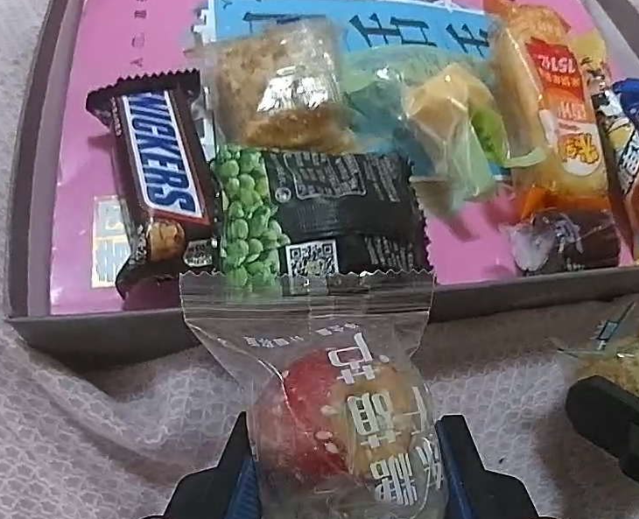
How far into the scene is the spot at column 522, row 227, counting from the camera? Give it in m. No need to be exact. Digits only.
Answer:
0.17
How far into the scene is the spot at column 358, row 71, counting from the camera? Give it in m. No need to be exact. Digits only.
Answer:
0.20
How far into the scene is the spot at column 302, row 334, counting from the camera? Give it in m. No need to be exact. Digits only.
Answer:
0.10
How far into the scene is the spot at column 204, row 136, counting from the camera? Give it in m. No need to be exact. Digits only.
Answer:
0.17
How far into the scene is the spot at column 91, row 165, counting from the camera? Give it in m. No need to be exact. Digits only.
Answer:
0.17
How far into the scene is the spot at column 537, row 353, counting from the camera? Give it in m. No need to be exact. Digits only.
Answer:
0.17
